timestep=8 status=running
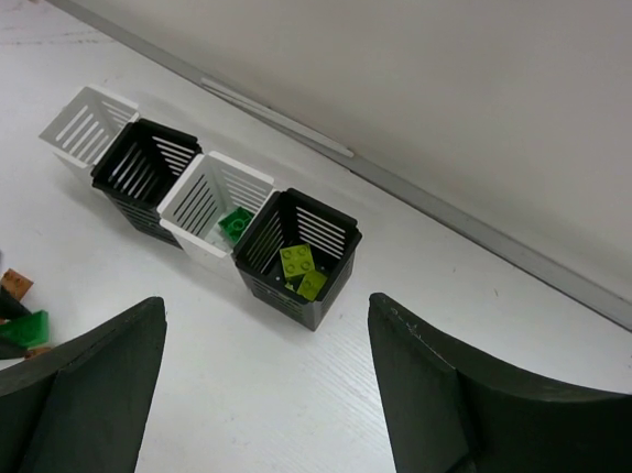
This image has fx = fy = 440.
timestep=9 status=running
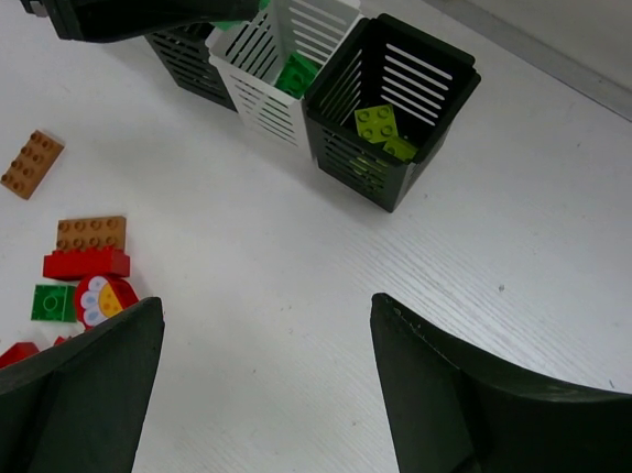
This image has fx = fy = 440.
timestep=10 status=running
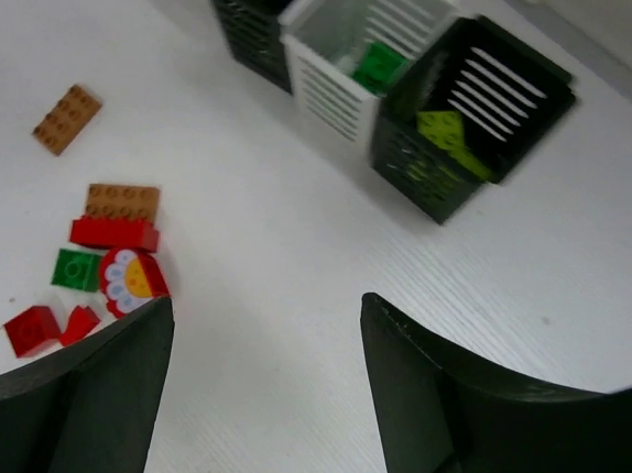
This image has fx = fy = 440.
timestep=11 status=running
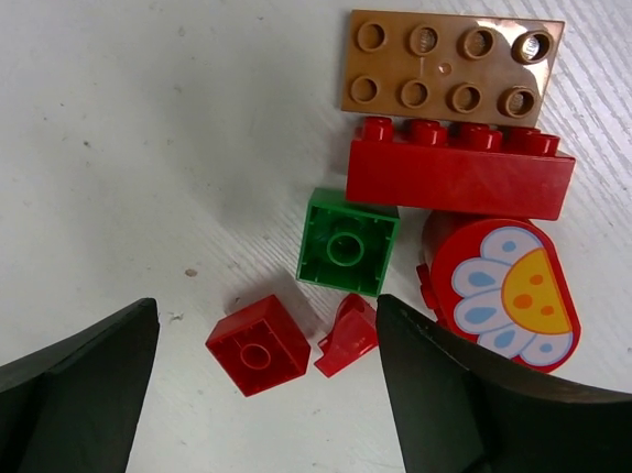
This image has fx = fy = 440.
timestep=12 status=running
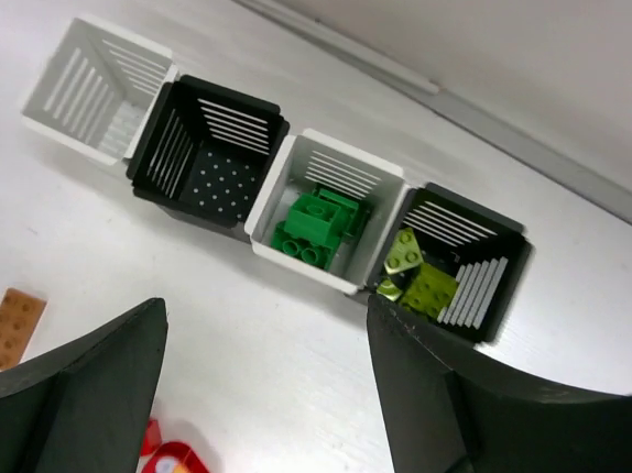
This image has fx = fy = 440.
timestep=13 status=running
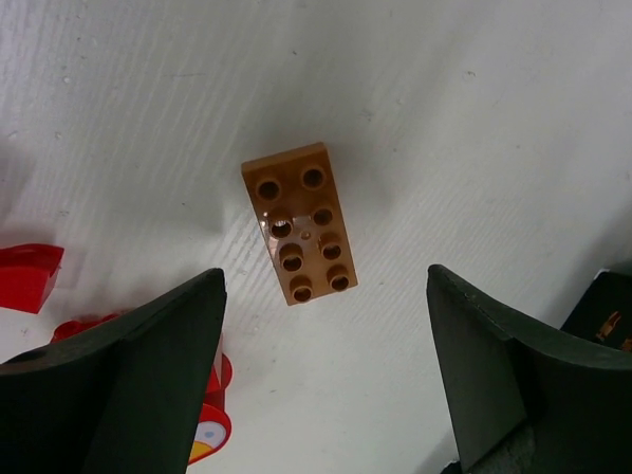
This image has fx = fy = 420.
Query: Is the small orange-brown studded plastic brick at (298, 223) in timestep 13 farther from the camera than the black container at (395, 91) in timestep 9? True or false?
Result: false
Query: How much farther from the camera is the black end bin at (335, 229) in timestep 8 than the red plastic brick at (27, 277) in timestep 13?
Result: 24.7 cm
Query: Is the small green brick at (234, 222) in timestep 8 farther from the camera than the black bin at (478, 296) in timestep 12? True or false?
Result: true
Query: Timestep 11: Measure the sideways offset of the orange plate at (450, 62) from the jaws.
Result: right by 5.8 cm
